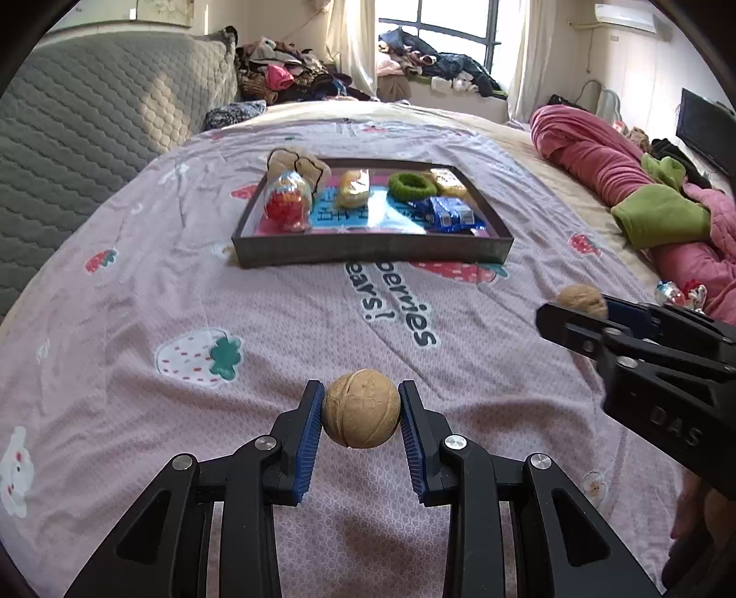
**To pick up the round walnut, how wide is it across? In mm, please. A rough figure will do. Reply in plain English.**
31 millimetres

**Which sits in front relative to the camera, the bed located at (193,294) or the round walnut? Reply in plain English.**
The round walnut is closer to the camera.

